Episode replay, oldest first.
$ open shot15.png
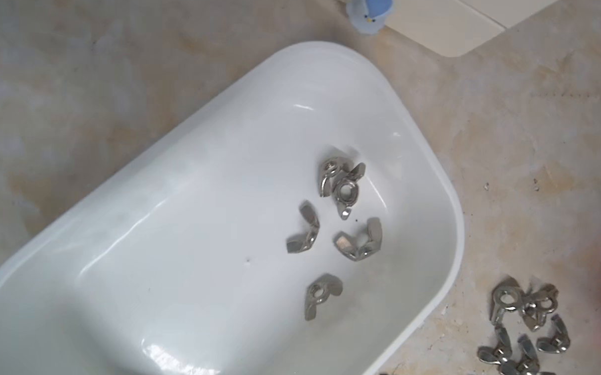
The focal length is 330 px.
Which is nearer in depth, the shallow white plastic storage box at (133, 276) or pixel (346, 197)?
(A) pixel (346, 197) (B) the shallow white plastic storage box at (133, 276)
B
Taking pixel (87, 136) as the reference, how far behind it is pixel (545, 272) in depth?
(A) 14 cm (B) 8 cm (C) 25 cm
B
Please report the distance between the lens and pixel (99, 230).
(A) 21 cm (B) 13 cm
A
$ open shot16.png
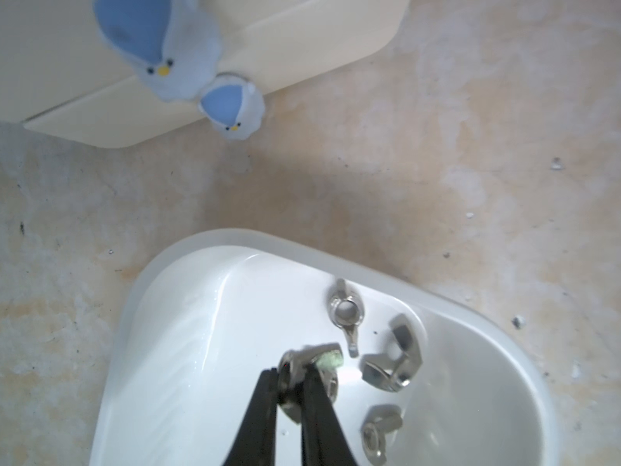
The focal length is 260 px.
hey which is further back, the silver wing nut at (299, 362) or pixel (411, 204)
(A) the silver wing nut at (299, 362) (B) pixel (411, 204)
B
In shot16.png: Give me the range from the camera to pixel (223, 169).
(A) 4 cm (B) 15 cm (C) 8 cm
B
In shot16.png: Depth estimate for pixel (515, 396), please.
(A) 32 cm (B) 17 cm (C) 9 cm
C
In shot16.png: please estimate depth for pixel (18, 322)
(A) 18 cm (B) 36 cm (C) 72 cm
A
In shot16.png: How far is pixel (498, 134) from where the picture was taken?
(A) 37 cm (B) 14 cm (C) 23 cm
B
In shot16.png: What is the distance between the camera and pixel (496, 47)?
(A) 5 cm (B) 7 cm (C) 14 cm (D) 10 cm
C
